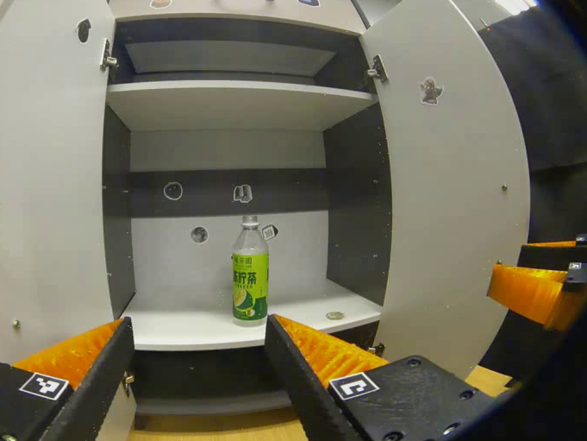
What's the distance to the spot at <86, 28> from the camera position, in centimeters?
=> 17.4 cm or so.
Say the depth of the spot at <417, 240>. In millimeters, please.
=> 403 mm or so.
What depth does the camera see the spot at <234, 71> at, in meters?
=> Close to 0.564 m.
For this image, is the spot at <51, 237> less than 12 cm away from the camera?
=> no
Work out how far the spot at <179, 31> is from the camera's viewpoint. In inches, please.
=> It's about 13.8 in away.
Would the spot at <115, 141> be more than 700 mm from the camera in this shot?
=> no
